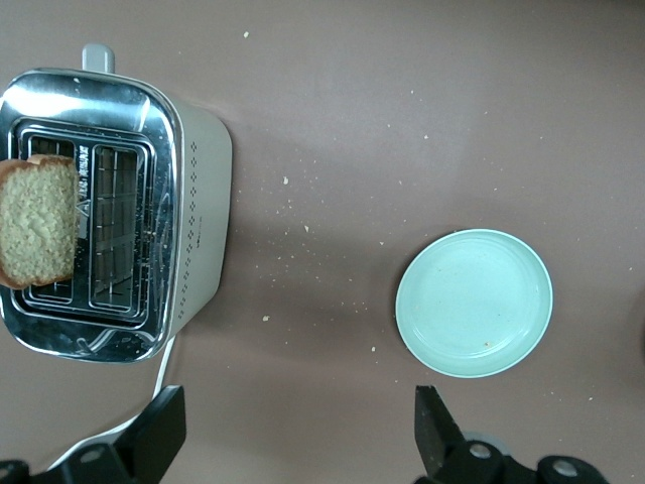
<question>Should a centred tool travel away from or towards the left side of the frame to grab the crumb-dotted blue plate located at (476,294)?</question>
<answer>Away from.</answer>
<question>Would shoving the toaster rightward bring it closer to the middle of the picture?</question>
<answer>Yes.</answer>
<question>To push the toaster out of the shot without it ever being centred, should the camera turn left or right?</question>
<answer>Right.</answer>
